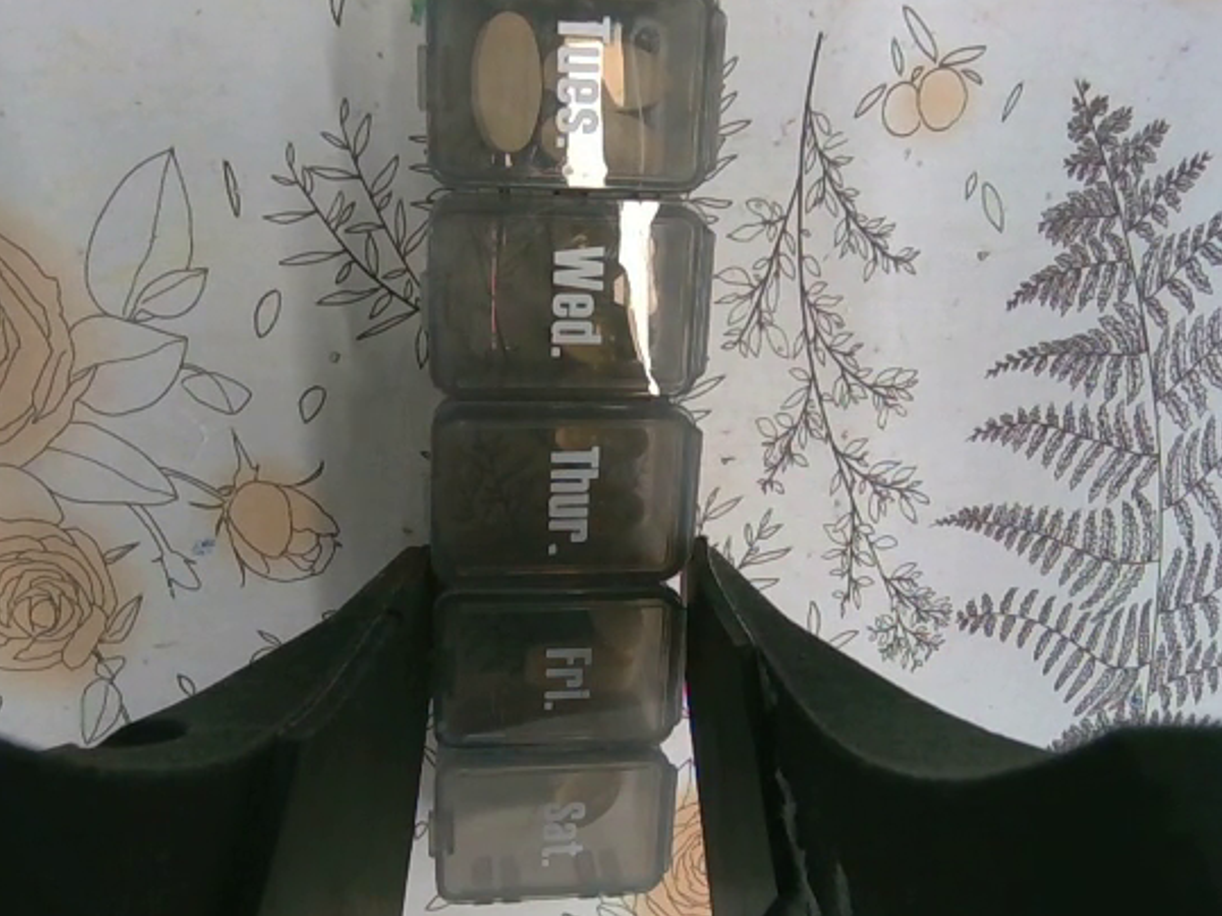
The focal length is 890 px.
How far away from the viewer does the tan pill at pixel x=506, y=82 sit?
Approximately 11.5 centimetres.

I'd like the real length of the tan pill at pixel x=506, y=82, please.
I'd put the tan pill at pixel x=506, y=82 at 1.7 centimetres.

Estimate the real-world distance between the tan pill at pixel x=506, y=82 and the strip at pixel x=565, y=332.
Best guess: 3.3 centimetres.

